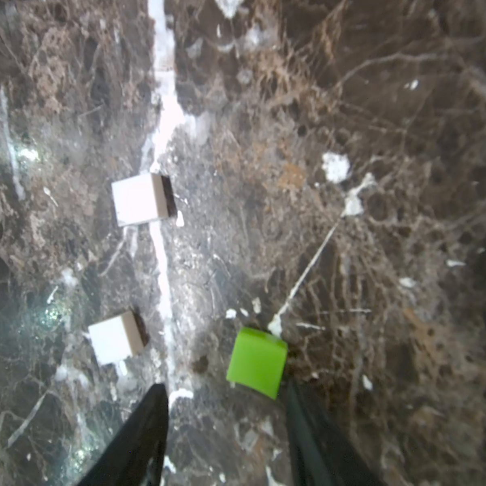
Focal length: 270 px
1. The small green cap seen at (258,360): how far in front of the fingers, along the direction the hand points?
0.5 centimetres
